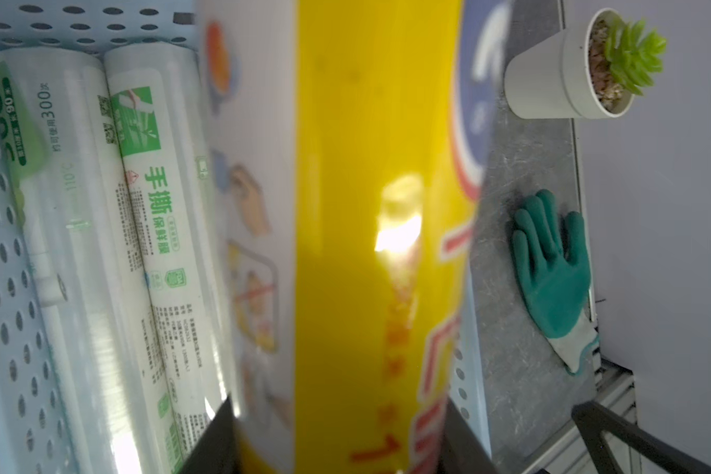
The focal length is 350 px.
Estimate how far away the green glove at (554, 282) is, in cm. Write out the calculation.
Actual size ≈ 20.7 cm
Opposite edges: (542, 190), (565, 362)
Apparent size = √((565 - 542)² + (362 - 190)²) = 174 px
Depth = focal length · actual size / apparent size = 350 · 20.7 / 174 = 41.6 cm
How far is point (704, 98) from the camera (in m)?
0.38
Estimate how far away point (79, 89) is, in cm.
17.0
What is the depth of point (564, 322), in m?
0.42
